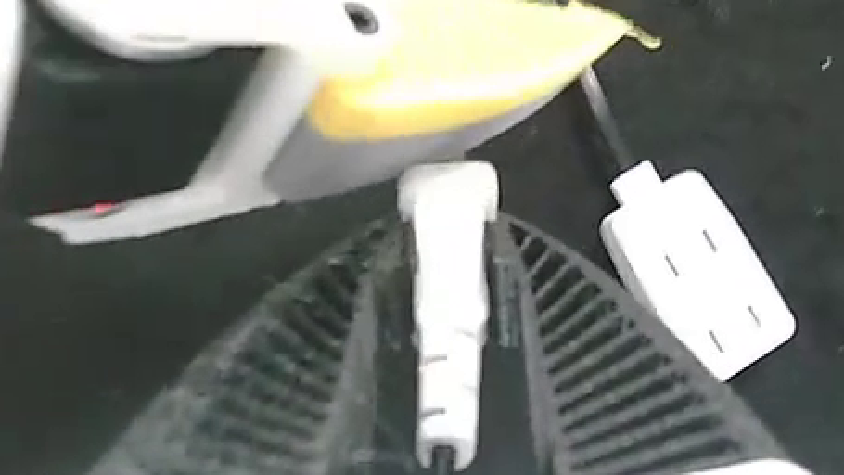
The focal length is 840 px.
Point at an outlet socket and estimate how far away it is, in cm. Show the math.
Location: (702, 279)
Endpoints: (628, 171), (752, 365)
Span in the image = sqrt((752 - 628)^2 + (365 - 171)^2) = 230 px
Actual span ≈ 5.7 cm
Depth = focal length * actual span / span in the image = 840 * 5.7 / 230 = 20.8 cm
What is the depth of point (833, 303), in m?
0.233
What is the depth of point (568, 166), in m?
0.232
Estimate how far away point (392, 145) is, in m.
0.114
